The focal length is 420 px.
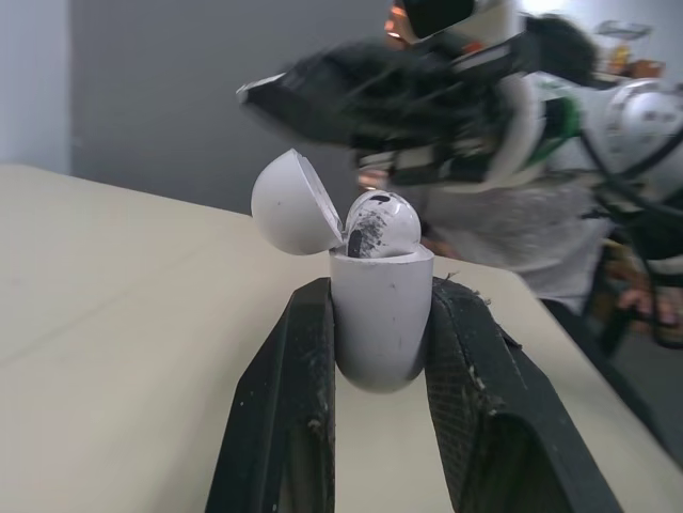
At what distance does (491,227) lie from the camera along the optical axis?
0.908m

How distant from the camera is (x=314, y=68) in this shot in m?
0.113

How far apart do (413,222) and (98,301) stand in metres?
0.312

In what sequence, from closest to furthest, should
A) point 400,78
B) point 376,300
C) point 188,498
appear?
1. point 376,300
2. point 400,78
3. point 188,498

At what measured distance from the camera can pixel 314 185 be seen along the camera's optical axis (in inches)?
3.21

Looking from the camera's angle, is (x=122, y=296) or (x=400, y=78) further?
(x=122, y=296)

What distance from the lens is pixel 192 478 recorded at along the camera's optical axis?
19.3 cm

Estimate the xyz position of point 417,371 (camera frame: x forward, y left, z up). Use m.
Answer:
(0.082, -0.015, -0.022)

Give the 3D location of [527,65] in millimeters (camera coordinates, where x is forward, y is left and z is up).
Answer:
(158, -71, 72)

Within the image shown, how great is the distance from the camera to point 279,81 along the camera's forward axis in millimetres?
110

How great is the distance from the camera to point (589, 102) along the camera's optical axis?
0.714 ft

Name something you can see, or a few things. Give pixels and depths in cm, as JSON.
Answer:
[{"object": "lid", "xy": [296, 203], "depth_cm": 7.8}]

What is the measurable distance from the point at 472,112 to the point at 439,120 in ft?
0.045

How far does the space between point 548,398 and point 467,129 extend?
12.4cm

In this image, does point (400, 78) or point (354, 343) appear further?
point (400, 78)

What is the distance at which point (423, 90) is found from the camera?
0.140 m

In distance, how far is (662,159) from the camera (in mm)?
223

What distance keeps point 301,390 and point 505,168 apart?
0.154 m
